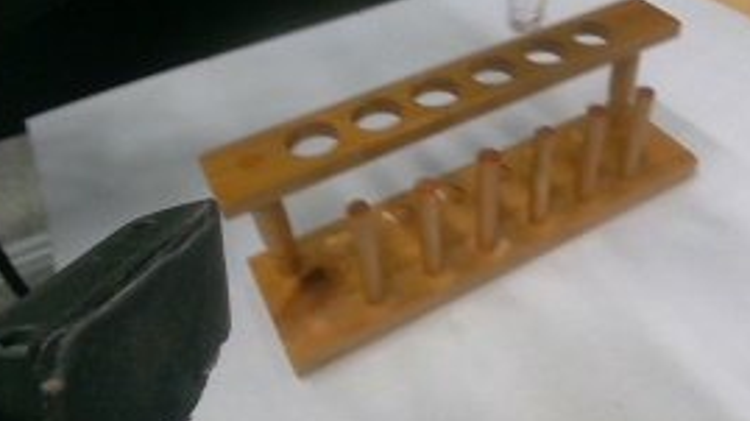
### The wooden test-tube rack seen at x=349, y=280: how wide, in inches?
4.0

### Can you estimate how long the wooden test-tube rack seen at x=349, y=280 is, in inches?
9.0

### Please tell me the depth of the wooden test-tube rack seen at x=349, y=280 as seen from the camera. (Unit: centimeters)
28.7

